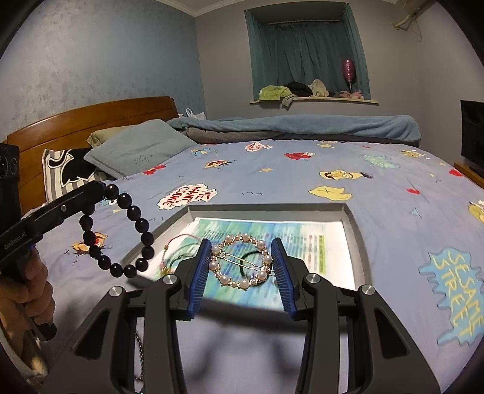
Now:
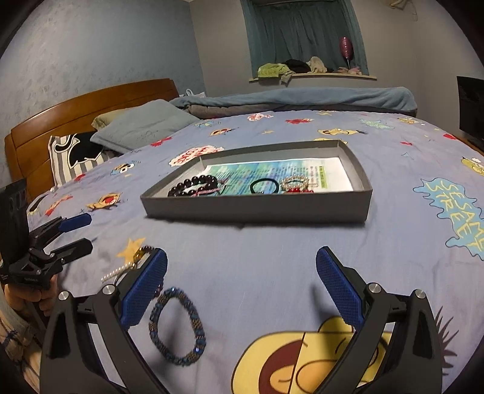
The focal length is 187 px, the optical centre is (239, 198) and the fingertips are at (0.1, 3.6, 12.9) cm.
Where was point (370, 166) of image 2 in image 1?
[374, 235]
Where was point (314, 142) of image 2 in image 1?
[315, 204]
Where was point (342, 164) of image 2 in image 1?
[345, 233]
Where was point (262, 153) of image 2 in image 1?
[257, 212]
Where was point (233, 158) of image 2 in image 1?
[225, 213]
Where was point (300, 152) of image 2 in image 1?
[299, 215]
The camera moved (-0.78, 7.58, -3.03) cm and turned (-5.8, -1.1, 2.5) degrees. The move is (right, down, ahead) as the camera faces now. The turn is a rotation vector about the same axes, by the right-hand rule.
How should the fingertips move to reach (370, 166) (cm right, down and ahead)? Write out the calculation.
Match in image 1: (374, 235)
Lens distortion: too large to triangulate
Estimated depth ≈ 24.7 cm
Right of the camera ≈ 21.3 cm
Down from the camera ≈ -5.3 cm
Offset = (right, down, depth) − fingertips = (21.3, -5.3, 24.7) − (0.1, 3.6, 12.9) = (21.2, -8.9, 11.8) cm
Would closing now pinch that exact spot? no
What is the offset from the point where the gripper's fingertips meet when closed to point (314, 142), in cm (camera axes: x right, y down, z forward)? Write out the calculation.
Match in image 1: (315, 204)
Lens distortion: too large to triangulate
Estimated depth ≈ 30.3 cm
Right of the camera ≈ 13.2 cm
Down from the camera ≈ -10.0 cm
Offset = (right, down, depth) − fingertips = (13.2, -10.0, 30.3) − (0.1, 3.6, 12.9) = (13.1, -13.6, 17.4) cm
Would closing now pinch that exact spot? no
